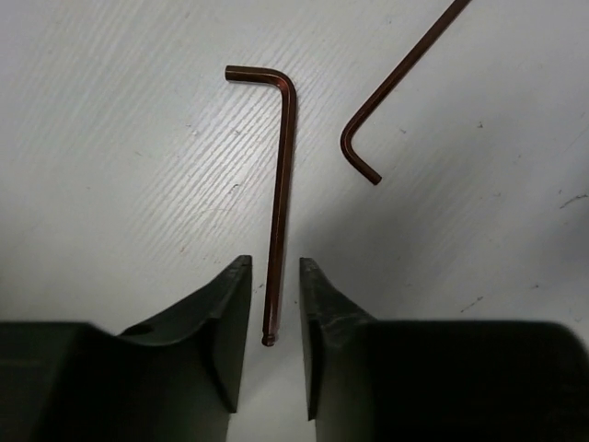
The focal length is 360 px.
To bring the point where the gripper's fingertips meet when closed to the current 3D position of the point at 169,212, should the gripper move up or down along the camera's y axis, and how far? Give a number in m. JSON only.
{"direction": "up", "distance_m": 0.024}

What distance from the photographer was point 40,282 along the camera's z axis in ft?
0.749

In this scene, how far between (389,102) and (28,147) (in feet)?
0.702

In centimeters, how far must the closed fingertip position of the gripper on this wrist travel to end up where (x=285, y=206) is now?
6.5

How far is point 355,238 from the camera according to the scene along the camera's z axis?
0.688ft

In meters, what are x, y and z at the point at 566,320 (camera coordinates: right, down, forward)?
(0.163, 0.056, 0.209)

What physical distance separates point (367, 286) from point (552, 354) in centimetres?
18.5

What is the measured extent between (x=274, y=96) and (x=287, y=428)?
0.677ft

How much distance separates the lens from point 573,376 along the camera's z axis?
31 millimetres

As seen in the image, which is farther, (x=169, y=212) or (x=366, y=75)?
(x=169, y=212)

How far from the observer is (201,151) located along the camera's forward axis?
20.8cm

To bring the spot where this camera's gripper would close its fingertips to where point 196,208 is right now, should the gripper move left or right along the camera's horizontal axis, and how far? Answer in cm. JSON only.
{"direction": "left", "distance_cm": 4.9}

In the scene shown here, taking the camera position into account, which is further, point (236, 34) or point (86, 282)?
point (86, 282)

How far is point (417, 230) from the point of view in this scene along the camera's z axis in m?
0.207

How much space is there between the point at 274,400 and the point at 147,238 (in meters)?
0.129

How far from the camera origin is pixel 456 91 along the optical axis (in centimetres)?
19.3

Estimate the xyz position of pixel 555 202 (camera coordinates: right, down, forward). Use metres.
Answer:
(0.149, -0.012, 0.199)

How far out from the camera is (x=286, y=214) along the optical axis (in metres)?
0.210

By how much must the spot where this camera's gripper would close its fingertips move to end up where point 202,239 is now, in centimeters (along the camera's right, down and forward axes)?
(-4.6, -0.8, 6.7)

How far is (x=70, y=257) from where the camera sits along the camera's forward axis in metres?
0.224

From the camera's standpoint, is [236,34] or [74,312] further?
[74,312]

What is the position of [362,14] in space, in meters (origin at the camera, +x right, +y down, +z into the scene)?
(0.040, -0.112, 0.191)

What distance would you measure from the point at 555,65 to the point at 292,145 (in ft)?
0.474

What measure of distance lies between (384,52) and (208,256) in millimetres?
152

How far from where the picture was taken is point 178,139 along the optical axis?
208 mm
